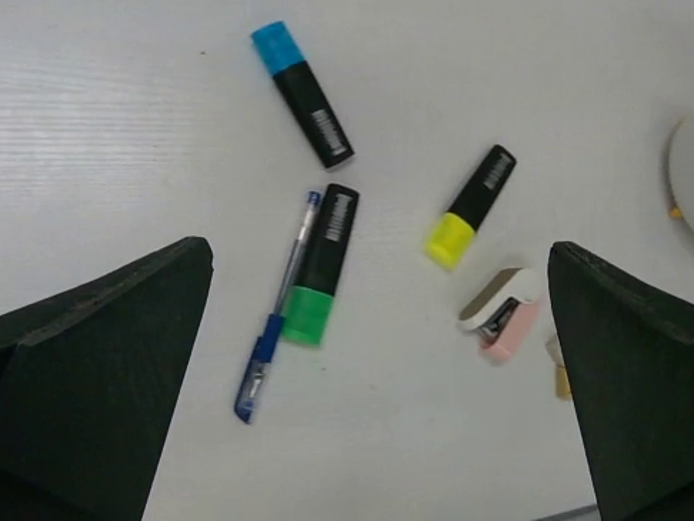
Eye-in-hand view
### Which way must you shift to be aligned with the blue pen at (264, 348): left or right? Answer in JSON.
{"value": "left"}

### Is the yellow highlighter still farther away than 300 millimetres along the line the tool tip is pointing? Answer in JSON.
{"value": false}

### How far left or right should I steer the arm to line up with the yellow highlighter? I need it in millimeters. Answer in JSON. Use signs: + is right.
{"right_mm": 46}

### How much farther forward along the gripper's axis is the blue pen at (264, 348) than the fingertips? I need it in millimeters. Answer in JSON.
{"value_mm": 58}

